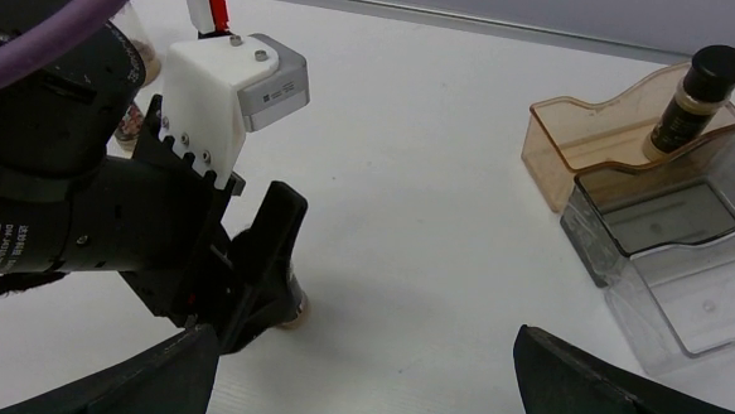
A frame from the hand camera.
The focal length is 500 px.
left or right of the gripper, the black cap at x=721, y=66? Answer in a sentence.
Answer: The side of the gripper that the black cap at x=721, y=66 is on is the right.
Along the approach direction, how far must the gripper still advance to reach the black cap at x=721, y=66, in cm? Answer in a sentence.
Answer: Measured along the approach axis, the fingertips are short of the black cap at x=721, y=66 by 28.2 centimeters.
